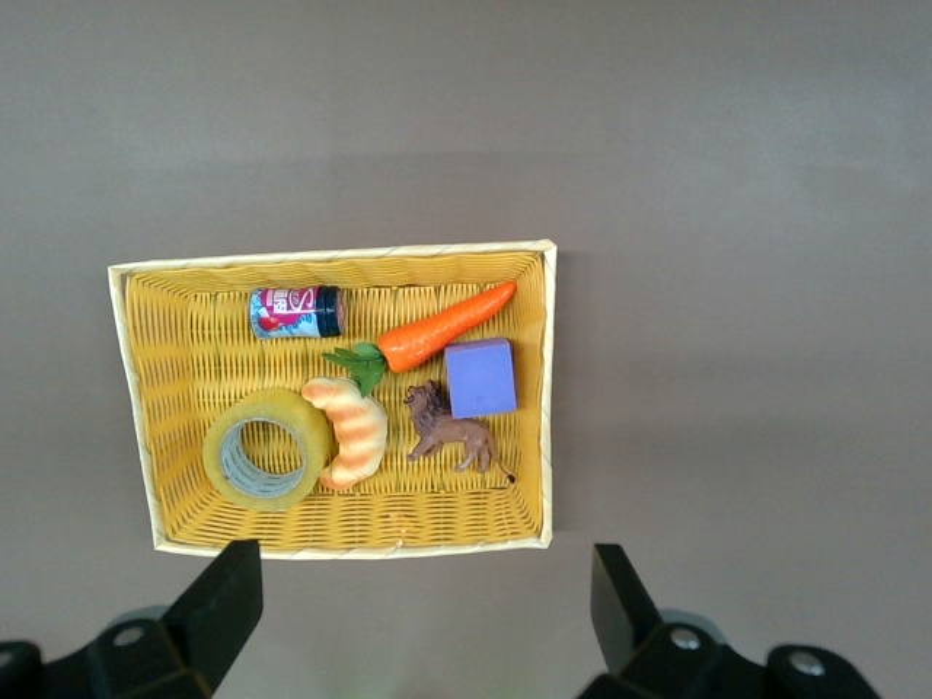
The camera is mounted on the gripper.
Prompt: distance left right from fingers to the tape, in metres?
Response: 0.201 m to the left

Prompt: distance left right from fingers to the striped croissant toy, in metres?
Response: 0.091 m to the left

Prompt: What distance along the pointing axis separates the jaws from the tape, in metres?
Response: 0.381 m

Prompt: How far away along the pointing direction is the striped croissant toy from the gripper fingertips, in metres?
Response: 0.376 m

